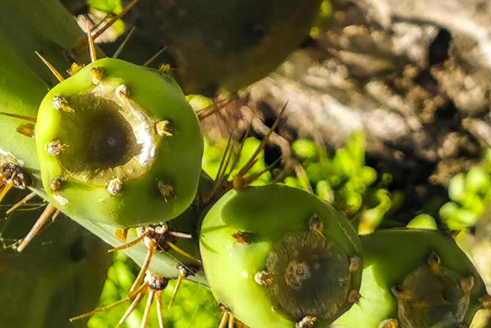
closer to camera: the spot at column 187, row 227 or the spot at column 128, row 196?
The spot at column 128, row 196.
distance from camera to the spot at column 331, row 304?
260 mm.
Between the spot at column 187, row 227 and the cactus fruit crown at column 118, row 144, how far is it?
50 mm.
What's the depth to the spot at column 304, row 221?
257 mm.
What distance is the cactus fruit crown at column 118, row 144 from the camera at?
237 mm.
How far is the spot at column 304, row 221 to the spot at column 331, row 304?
22 mm.
